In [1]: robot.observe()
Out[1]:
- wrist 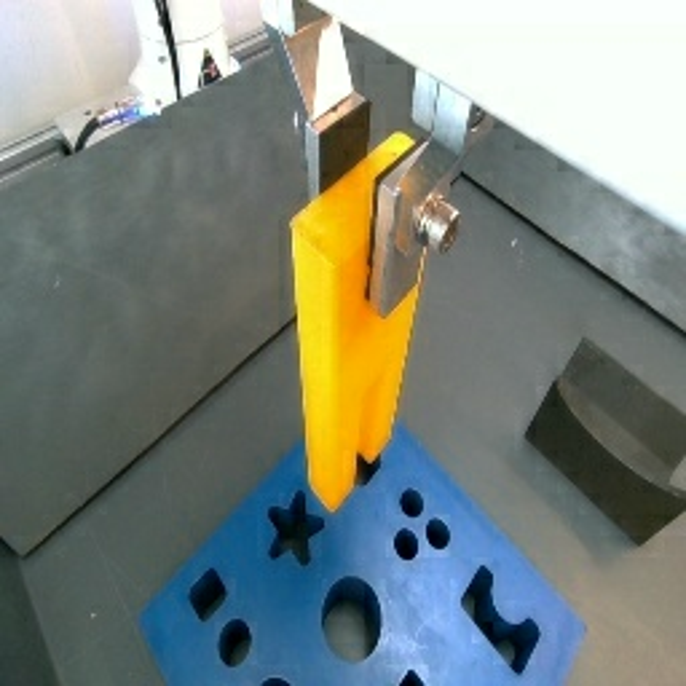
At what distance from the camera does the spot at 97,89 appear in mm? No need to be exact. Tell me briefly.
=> About 690 millimetres.
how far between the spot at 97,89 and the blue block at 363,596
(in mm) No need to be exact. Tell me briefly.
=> 722 millimetres or so.
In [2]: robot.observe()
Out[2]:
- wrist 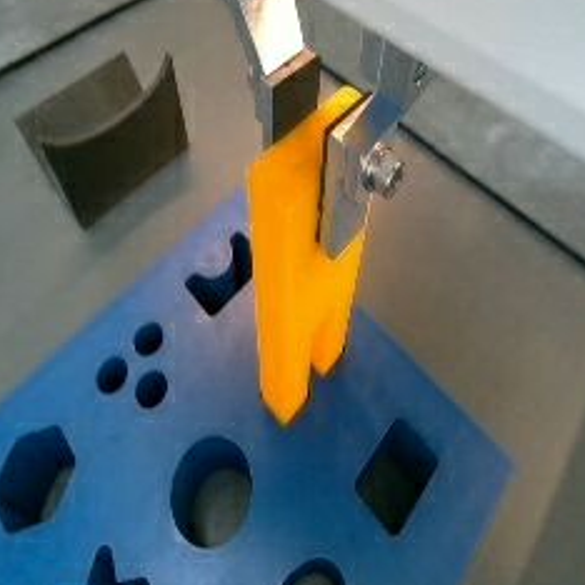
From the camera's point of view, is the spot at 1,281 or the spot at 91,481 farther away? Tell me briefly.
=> The spot at 1,281.
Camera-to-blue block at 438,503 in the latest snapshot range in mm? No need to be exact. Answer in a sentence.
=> Its depth is about 204 millimetres.
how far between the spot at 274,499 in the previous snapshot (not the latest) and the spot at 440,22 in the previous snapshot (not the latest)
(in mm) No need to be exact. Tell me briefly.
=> Close to 303 millimetres.
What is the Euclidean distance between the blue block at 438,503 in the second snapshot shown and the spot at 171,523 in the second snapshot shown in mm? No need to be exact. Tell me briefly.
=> Looks like 138 millimetres.
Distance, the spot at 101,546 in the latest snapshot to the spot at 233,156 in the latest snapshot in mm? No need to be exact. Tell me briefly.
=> roughly 279 millimetres
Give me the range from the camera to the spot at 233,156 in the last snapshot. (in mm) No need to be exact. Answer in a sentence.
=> It's about 388 millimetres away.
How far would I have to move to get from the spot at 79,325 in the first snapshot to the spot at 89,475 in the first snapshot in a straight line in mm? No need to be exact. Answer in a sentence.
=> It comes to 102 millimetres.
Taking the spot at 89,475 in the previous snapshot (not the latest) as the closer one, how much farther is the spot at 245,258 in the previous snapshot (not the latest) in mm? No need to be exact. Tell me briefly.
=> 75 millimetres more distance.
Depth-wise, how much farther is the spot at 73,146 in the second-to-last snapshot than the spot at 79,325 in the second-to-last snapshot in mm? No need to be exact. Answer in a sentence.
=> It's 246 millimetres deeper.
